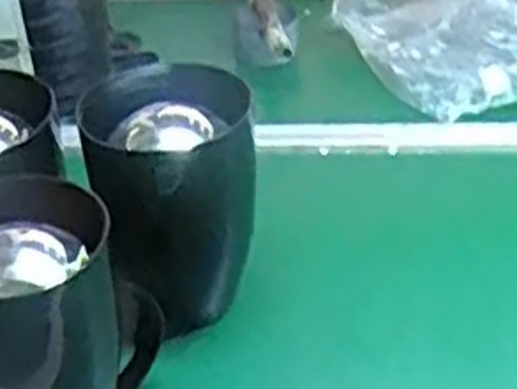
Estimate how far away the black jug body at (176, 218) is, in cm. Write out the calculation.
Edges: (157, 65), (208, 326)
Real size: about 20.8 cm
Size in pixels = sqrt((208 - 157)^2 + (326 - 65)^2) = 266 px
Focal length: about 1000 px
Depth = focal length * real size / size in pixels = 1000 * 20.8 / 266 = 78.2 cm
